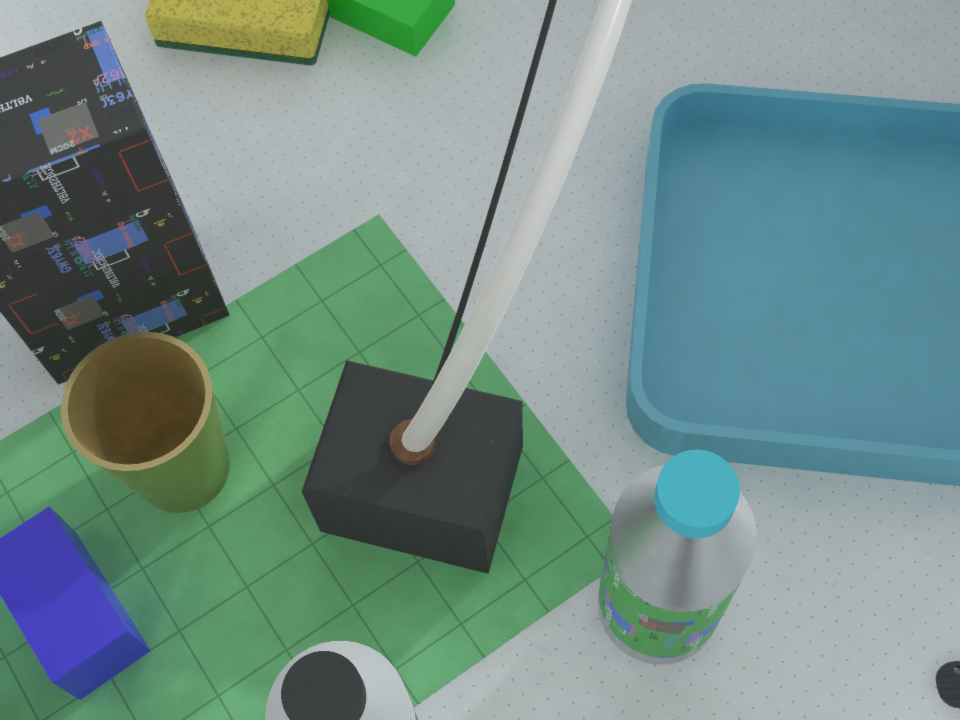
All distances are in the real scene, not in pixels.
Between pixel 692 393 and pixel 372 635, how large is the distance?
20.2cm

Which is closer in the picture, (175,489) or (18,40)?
(175,489)

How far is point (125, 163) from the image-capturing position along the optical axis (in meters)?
0.558

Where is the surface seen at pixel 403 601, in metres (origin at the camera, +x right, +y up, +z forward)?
(-0.037, -0.116, 0.630)

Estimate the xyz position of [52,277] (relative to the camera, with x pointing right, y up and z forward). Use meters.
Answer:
(-0.197, 0.038, 0.604)

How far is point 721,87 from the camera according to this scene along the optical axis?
714mm

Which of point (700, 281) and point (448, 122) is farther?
point (448, 122)

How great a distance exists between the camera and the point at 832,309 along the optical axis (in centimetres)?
68.7

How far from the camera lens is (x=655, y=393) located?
67.0cm

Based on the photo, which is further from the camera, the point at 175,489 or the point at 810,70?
the point at 810,70

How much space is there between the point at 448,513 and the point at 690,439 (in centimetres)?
13.2

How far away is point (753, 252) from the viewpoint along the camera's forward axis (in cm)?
70.3

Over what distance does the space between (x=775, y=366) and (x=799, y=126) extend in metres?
0.148

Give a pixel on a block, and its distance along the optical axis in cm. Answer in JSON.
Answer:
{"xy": [65, 605], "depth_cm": 59.3}

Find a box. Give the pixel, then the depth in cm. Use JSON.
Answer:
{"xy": [89, 209], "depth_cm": 57.4}

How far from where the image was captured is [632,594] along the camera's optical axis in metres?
0.531

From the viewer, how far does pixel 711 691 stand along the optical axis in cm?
60.9

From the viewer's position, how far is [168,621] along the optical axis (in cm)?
63.0

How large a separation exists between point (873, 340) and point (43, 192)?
0.413 meters
